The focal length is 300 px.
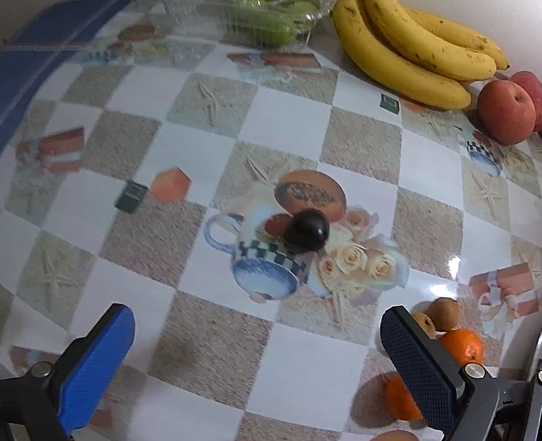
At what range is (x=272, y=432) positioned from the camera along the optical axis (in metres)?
0.153

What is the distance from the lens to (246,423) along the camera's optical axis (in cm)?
15.4

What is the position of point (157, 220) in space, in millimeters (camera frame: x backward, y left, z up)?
(-200, 80, 0)

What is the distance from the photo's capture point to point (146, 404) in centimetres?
15.3

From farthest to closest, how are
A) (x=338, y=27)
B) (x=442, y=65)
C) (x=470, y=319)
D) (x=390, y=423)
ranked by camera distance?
(x=338, y=27) > (x=442, y=65) > (x=470, y=319) > (x=390, y=423)

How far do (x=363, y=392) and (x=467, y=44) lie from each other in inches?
13.71

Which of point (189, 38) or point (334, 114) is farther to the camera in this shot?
point (189, 38)

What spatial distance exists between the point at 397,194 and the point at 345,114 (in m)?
0.082

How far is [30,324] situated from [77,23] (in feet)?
1.375

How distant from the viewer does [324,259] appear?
0.650 feet

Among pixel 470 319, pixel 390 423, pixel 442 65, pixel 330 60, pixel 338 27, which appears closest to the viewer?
pixel 390 423

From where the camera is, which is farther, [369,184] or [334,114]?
[334,114]

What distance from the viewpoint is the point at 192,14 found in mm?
274

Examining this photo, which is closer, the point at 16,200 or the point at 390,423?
the point at 390,423

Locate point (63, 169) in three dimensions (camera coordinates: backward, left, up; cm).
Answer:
(-21.0, 18.0, 4.5)

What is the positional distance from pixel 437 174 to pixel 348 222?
0.099 metres

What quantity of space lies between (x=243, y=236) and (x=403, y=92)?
0.209 meters

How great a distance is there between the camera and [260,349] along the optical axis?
0.174 metres

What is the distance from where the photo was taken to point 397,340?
96mm

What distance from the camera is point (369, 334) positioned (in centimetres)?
18.1

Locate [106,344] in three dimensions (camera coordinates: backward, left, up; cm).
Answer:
(-8.1, 5.4, -4.1)

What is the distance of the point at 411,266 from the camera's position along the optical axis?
199mm

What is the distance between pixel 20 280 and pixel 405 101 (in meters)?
0.385
